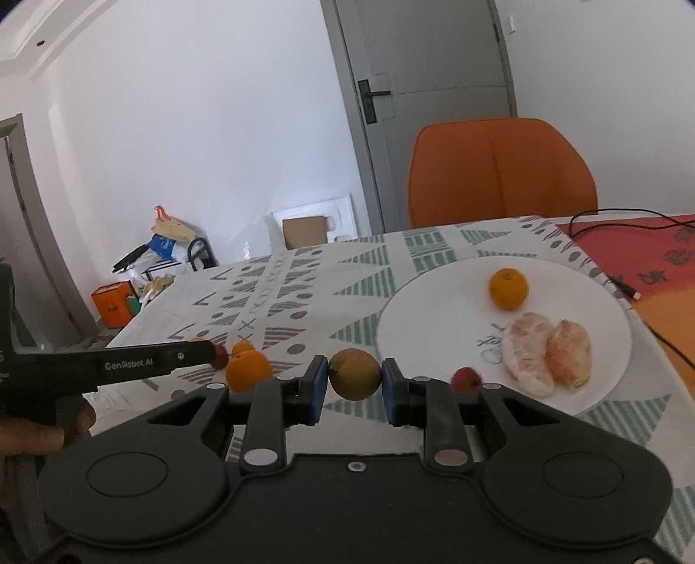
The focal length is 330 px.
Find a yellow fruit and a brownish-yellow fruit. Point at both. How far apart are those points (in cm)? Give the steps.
Yellow fruit: pixel (508, 288), depth ≈ 26.9 cm
Brownish-yellow fruit: pixel (353, 368), depth ≈ 12.5 cm
Difference across the image ≈ 14.0 cm
Depth difference = 26.9 − 12.5 = 14.4 cm
Total distance = √(difference across the image² + depth difference²) = √(14.0² + 14.4²) = 20.1 cm
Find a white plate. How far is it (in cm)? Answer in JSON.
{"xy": [442, 324], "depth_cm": 27.9}
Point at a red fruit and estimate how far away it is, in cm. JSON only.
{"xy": [467, 380], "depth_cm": 20.0}
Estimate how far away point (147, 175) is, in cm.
164.0
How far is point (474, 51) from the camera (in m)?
1.229
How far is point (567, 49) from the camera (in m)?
0.727
